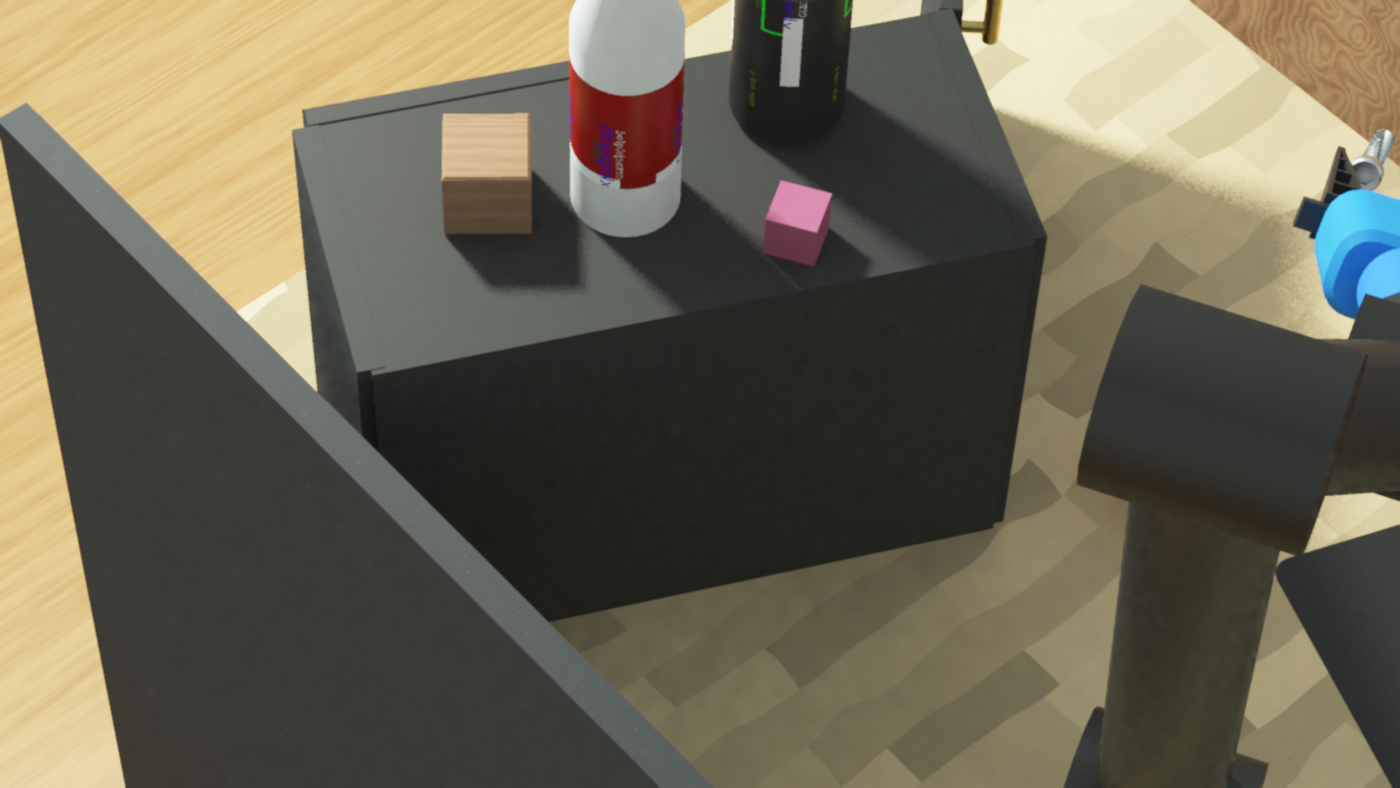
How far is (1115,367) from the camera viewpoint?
146.1 centimetres

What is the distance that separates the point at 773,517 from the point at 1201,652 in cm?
55.4

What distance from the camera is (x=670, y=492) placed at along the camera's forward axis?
2.111 metres

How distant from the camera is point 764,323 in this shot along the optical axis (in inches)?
79.05

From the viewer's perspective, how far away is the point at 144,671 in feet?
7.945

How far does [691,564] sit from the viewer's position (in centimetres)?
217.5

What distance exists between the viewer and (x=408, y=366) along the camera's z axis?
195.6 cm

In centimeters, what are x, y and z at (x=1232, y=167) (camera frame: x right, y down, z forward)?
(34.4, -14.6, 240.7)

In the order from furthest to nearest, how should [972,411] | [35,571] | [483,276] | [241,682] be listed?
1. [35,571]
2. [241,682]
3. [972,411]
4. [483,276]

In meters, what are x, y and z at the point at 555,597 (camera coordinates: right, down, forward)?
(-0.084, 0.118, 2.164)

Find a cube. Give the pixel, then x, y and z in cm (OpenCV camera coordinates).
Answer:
[486,173], at (-11.3, -11.7, 197.6)

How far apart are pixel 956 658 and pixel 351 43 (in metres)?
1.319

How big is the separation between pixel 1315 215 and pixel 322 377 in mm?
625

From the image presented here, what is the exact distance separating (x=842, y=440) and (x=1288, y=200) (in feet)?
1.420

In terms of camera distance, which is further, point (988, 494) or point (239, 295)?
point (239, 295)

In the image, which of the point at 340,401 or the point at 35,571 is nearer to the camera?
the point at 340,401

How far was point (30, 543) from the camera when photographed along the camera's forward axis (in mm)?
2987

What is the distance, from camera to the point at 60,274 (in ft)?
6.932
